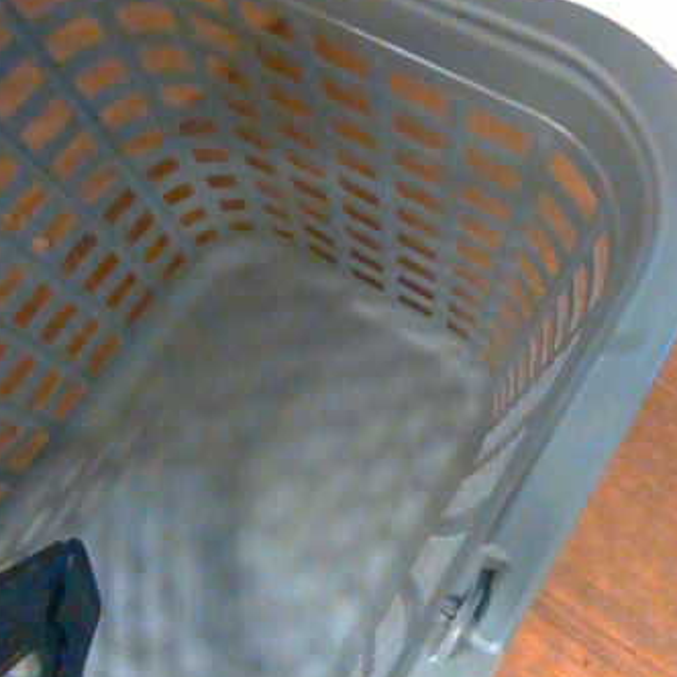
- approach-axis distance from the jaw tips to the grey basket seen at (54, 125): 277 millimetres
- the grey basket L-R distance from jaws: left: 190 millimetres
- Image up/down needed from the gripper axis for the grey basket: up
